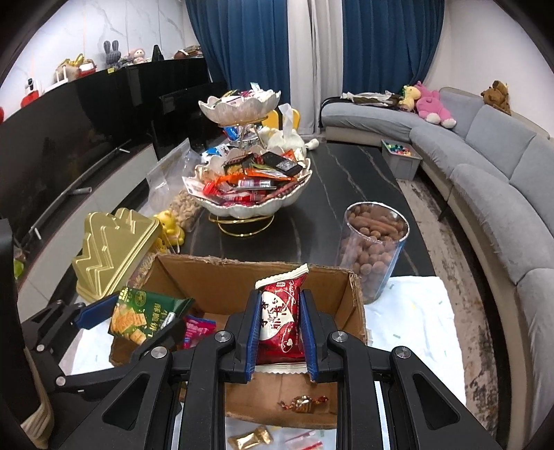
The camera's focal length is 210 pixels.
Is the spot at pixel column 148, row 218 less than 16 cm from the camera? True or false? False
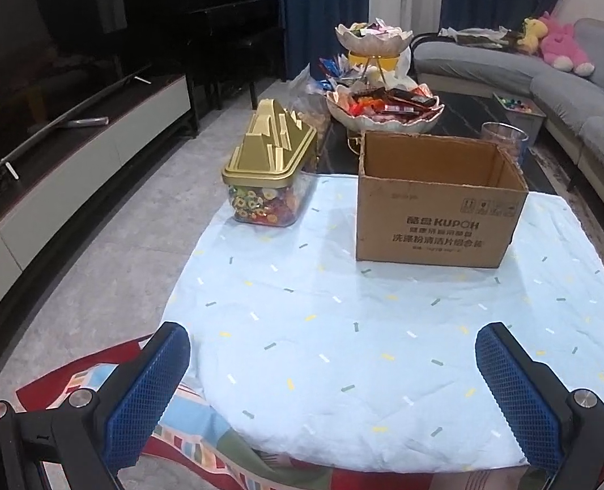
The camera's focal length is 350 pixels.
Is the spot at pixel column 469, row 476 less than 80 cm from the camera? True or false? True
